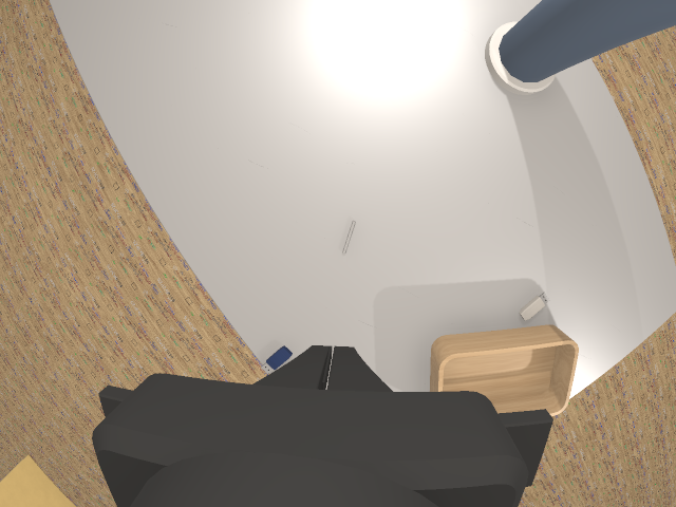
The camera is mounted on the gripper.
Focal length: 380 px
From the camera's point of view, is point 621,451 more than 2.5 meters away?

no

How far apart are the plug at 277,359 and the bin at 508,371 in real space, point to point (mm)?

approx. 302 millimeters

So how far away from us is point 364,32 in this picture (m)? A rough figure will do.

approx. 0.38 meters

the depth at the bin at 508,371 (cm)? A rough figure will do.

approx. 45 centimeters

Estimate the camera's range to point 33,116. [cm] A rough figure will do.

approx. 127 centimeters

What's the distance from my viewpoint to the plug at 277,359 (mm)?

approx. 456 millimeters

